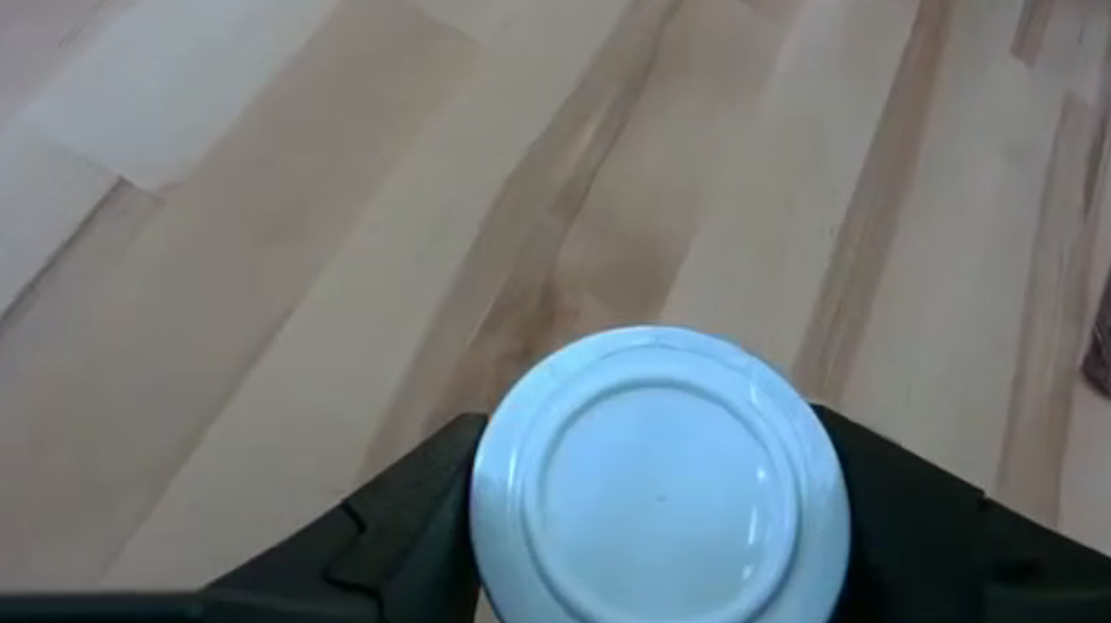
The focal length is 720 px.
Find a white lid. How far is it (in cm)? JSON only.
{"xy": [660, 508], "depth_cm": 8.1}
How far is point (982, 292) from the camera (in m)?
0.25
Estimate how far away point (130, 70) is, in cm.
19.5
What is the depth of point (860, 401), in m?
0.22
